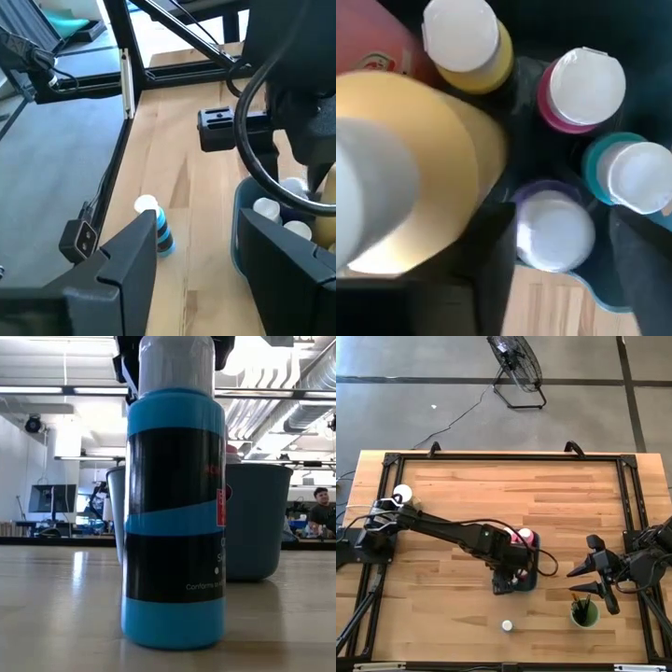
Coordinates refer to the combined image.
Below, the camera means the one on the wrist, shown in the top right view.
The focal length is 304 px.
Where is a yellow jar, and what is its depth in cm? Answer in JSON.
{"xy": [461, 37], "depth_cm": 10.3}
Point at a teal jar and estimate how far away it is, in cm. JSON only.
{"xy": [638, 177], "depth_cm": 11.1}
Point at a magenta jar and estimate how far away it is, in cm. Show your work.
Position in the image: (584, 86)
Opposite edges: (543, 117), (619, 62)
Span in the image = sqrt((619 - 543)^2 + (117 - 62)^2) = 94 px
Real span ≈ 3.4 cm
Depth = focal length * real span / span in the image = 304 * 3.4 / 94 = 11.0 cm
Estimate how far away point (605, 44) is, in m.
0.17
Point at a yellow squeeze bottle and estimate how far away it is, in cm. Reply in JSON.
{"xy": [377, 160], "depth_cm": 5.0}
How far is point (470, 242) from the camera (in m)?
0.07
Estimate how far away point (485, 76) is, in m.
0.11
